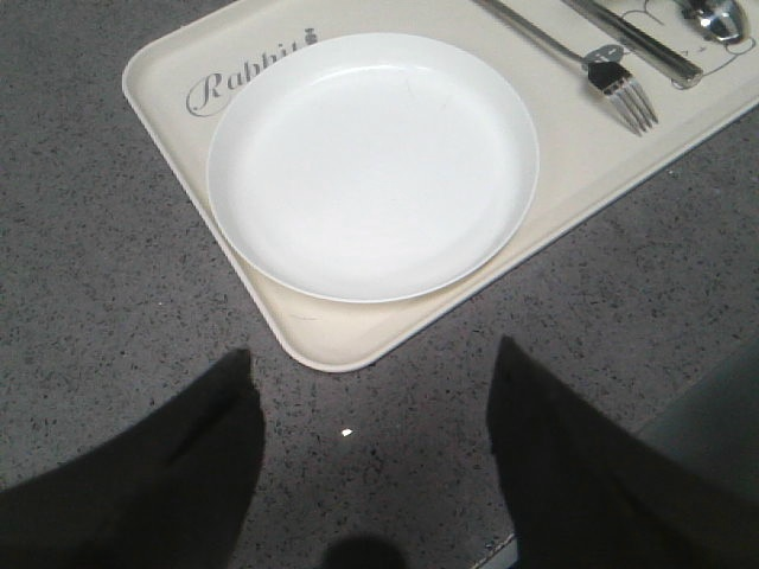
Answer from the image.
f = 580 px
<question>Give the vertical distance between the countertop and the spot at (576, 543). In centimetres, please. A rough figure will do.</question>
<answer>18cm</answer>
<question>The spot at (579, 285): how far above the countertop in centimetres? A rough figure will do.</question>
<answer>0cm</answer>
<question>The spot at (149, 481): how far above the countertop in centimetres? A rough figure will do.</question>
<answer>20cm</answer>
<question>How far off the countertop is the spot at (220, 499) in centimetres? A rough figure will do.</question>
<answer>18cm</answer>
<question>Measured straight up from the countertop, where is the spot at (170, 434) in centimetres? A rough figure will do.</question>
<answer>19cm</answer>
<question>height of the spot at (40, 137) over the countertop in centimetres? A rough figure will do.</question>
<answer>0cm</answer>
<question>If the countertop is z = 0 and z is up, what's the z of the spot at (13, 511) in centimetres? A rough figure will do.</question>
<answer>21cm</answer>
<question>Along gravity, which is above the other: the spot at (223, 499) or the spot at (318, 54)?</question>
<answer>the spot at (223, 499)</answer>
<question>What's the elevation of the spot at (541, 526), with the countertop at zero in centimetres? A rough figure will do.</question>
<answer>17cm</answer>
